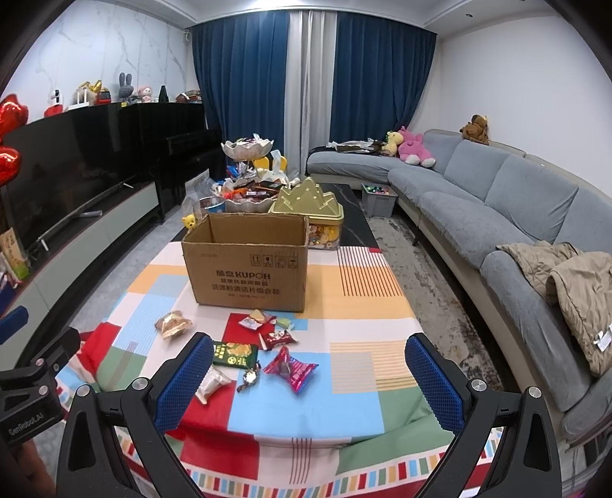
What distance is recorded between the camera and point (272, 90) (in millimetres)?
2196

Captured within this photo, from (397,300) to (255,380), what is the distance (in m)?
0.350

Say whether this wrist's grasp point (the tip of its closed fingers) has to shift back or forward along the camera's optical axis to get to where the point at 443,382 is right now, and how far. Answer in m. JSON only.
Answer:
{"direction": "back", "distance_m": 0.059}

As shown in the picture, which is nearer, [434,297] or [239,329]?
[239,329]

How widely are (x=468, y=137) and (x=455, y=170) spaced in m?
0.389

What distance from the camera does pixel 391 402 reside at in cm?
30.7

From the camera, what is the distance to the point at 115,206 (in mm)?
1142

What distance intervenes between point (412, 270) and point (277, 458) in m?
1.252

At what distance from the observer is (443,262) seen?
137.5cm

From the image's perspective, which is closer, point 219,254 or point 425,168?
point 219,254

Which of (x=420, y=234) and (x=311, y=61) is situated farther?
(x=311, y=61)

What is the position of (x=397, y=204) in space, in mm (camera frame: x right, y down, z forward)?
(776, -523, 1946)

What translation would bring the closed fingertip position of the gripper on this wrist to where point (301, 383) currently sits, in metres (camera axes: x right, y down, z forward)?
(-0.014, 0.141, 0.190)

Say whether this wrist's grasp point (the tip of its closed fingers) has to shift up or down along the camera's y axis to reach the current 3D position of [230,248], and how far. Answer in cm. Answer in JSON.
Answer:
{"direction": "up", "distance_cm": 6.2}

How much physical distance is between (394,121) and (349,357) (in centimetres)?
294.7

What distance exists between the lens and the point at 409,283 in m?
1.199

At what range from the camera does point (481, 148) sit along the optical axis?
1.424 metres

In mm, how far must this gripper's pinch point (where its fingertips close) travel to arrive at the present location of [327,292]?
401

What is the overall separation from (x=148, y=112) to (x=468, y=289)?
8.517ft

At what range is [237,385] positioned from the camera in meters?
0.327

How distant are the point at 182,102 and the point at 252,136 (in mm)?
1002

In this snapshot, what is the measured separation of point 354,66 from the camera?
2046mm

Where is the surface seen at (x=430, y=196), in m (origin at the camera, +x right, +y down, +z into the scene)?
(0.726, -0.405, 1.244)

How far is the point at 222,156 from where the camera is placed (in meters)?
2.514

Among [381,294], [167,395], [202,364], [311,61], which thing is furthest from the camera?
[311,61]

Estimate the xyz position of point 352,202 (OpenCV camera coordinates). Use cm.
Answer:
(19.2, -27.6, 103.3)

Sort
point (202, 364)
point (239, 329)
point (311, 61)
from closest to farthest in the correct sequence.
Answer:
point (202, 364), point (239, 329), point (311, 61)
